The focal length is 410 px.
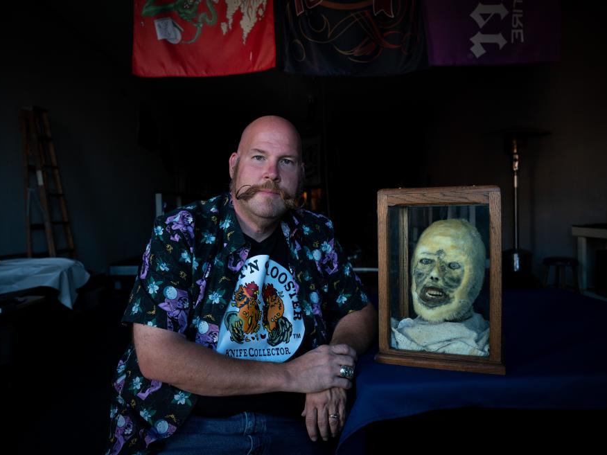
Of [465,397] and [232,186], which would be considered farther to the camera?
[232,186]

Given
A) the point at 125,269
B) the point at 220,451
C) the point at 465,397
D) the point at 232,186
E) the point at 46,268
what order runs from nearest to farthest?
the point at 465,397 → the point at 220,451 → the point at 232,186 → the point at 46,268 → the point at 125,269

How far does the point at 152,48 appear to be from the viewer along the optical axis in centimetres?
254

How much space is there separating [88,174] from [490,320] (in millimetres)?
5213

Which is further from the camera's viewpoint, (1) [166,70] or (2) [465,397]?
(1) [166,70]

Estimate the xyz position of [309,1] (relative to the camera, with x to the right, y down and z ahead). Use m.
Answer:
(0.04, -1.41, 2.55)

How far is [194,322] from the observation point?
1.13 meters

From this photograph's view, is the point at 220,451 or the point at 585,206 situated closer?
the point at 220,451

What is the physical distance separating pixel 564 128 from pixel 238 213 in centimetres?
443

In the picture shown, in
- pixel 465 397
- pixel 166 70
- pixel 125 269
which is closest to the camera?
pixel 465 397

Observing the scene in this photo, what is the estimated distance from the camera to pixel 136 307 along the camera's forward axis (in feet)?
3.36

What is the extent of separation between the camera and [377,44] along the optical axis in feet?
8.46

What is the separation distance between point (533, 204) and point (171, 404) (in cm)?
505

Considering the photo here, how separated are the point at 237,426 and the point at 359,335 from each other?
41 centimetres

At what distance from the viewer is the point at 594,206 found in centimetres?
403

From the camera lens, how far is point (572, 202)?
4323 mm

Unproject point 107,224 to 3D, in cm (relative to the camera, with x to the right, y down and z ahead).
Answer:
(-256, -4, 539)

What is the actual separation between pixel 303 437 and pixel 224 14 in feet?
7.82

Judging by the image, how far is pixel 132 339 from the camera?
1125 mm

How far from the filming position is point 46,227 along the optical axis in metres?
3.96

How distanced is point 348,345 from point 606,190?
3.95 meters

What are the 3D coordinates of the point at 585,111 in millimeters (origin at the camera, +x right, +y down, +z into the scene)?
(2804, -1158, 4073)

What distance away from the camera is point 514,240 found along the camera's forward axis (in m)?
4.57
